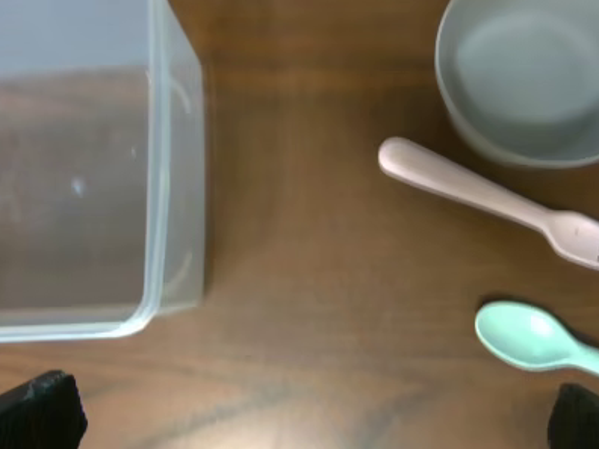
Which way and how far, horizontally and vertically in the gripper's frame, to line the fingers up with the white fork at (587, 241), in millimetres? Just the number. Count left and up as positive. -155, -44
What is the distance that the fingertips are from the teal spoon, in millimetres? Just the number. 213
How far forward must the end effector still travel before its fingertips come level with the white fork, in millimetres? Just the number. 178
